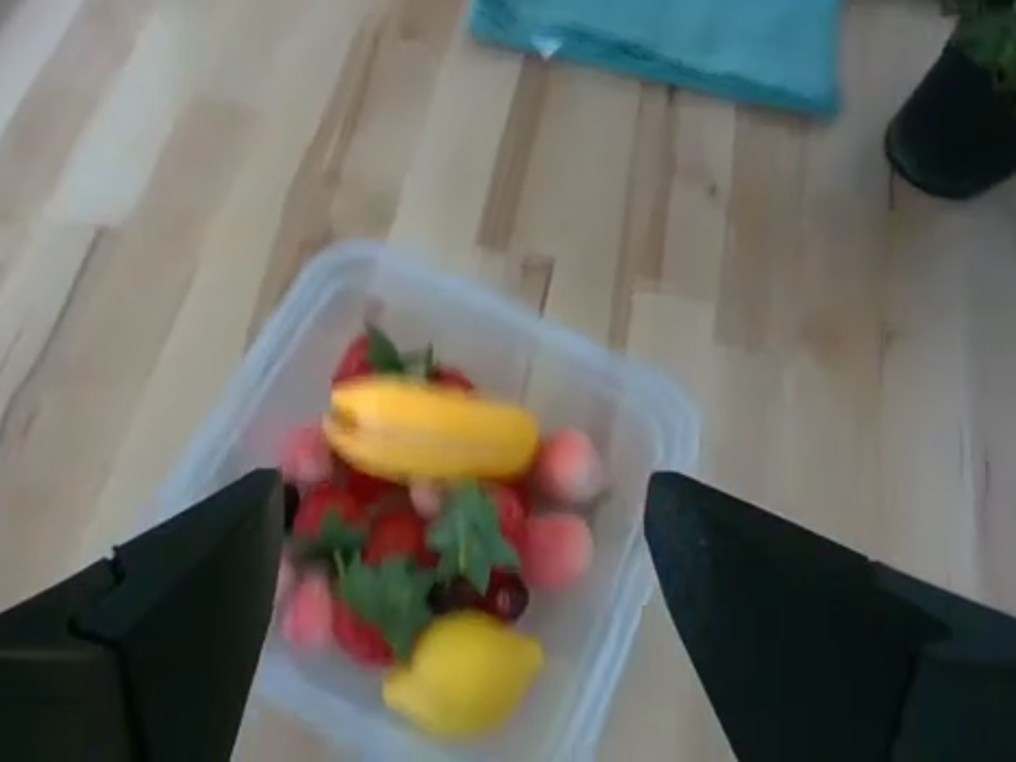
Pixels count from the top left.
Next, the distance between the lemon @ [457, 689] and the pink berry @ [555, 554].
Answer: 67 millimetres.
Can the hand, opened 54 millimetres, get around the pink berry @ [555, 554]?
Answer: Yes.
